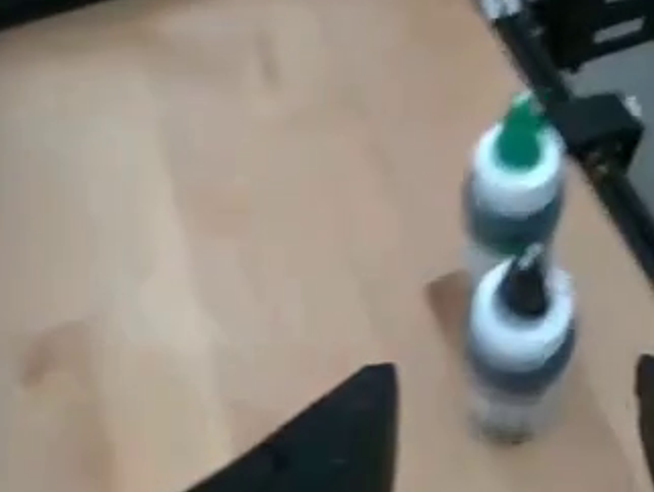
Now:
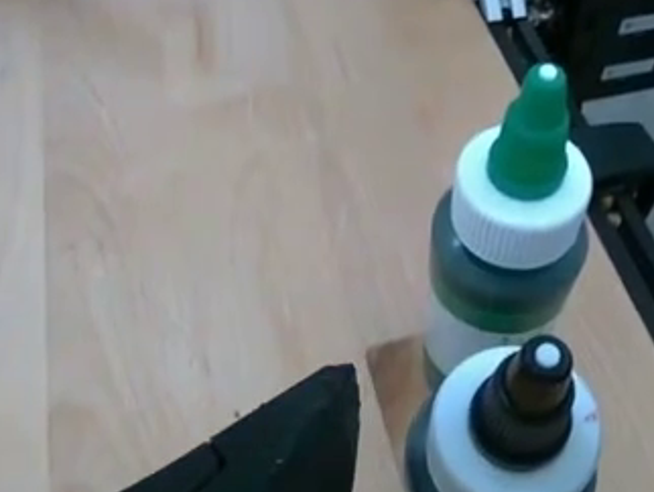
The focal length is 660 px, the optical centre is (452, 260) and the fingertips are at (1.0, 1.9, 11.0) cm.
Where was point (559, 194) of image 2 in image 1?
[540, 167]
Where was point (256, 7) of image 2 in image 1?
[302, 31]
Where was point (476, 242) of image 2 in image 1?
[490, 204]
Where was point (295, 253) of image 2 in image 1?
[363, 224]
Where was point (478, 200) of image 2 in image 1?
[488, 179]
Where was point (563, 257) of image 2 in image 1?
[547, 206]
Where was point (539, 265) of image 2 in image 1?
[530, 213]
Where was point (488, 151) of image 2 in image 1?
[492, 150]
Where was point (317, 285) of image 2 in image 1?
[383, 245]
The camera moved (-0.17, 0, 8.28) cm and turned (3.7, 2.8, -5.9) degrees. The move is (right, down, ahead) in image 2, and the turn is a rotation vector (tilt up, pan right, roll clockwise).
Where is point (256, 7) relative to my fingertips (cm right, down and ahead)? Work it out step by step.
Match in image 1: (302, 31)
Lens distortion: small
Corrected for the turn = (302, 31) rotated by (-3.7, -2.8, 5.9) degrees = (293, 60)
Disparity in y = 60 - 7 = 53 px
Pixels from centre = 60 - 260 = -200 px
Depth = (focal length · move down - pixels from centre · move ahead) / disparity = (660 · 0 - (-200) · 8.28) / 53 = (0 - (-1656)) / 53 = 1656 / 53 = 31.2 cm
Right of the camera = (x - centre x) · depth / focal length = (256 - 452) · 31.2 / 660 = -9.3 cm
Down from the camera = (y - centre y) · depth / focal length = (7 - 260) · 31.2 / 660 = -12.0 cm
From the fingertips = (right, down, depth) - fingertips = (-9.3, -12.0, 31.2) - (1.0, 1.9, 11.0) = (-10.3, -13.9, 20.2) cm
Between the fingers? no
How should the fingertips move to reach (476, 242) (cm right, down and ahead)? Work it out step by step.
Match in image 1: (490, 204)
Lens distortion: small
Corrected for the turn = (490, 204) rotated by (-3.7, -2.8, 5.9) degrees = (461, 249)
Disparity in x = 461 - 476 = -15 px
Pixels from centre = 461 - 452 = 9 px
Depth = (focal length · move right - pixels from centre · move ahead) / disparity = (660 · (-0.17) - 9 · 8.28) / (-15) = (-112.2 - 74.52) / (-15) = -186.72 / (-15) = 12.4 cm
Right of the camera = (x - centre x) · depth / focal length = (476 - 452) · 12.4 / 660 = 0.5 cm
Down from the camera = (y - centre y) · depth / focal length = (242 - 260) · 12.4 / 660 = -0.3 cm
From the fingertips = (right, down, depth) - fingertips = (0.5, -0.3, 12.4) - (1.0, 1.9, 11.0) = (-0.5, -2.2, 1.4) cm
Between the fingers? no
